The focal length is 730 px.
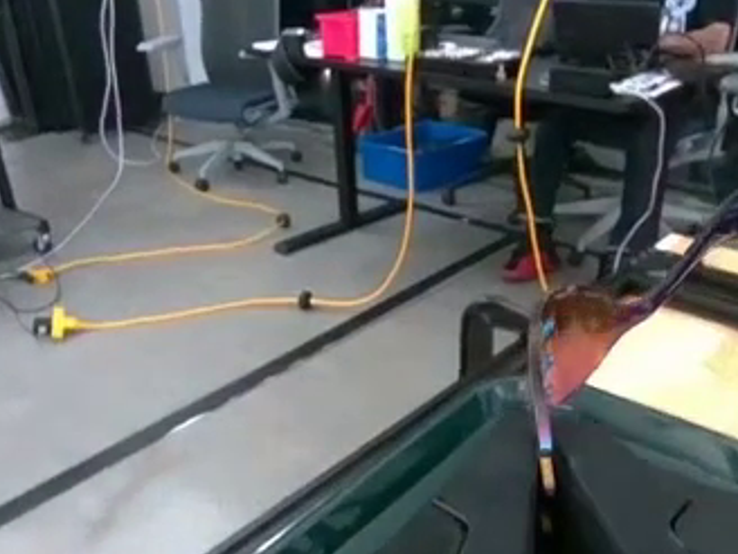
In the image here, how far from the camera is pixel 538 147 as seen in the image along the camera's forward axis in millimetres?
2497

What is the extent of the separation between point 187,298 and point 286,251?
1.645 ft

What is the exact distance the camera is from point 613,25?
2.002m

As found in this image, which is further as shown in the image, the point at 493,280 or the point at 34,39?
the point at 34,39

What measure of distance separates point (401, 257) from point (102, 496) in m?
1.514

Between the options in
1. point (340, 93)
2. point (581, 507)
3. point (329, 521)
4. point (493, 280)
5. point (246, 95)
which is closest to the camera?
point (581, 507)

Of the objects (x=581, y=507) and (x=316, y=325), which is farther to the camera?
(x=316, y=325)

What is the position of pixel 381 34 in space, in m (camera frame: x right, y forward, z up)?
(0.045, 2.350, 0.763)

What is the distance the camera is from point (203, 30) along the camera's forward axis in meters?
3.825

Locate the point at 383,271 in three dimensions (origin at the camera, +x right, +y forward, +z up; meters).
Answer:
(0.062, 2.803, 0.019)

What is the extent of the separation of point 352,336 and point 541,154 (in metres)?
0.909

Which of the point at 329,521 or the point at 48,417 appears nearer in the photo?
the point at 329,521

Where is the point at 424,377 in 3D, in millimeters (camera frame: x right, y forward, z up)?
(164, 2111, -293)

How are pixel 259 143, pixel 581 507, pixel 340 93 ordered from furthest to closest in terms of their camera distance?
pixel 259 143, pixel 340 93, pixel 581 507

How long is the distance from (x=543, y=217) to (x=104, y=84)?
3145 mm

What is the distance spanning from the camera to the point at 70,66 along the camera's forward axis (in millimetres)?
4488

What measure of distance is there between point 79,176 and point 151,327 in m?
1.883

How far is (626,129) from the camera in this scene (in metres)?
2.048

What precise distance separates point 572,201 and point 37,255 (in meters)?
2.225

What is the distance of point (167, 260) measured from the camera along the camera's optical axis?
2.991 m

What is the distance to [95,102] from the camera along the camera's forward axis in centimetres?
461.7

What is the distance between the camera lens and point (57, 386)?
218.1 centimetres

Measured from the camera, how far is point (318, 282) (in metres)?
2.724
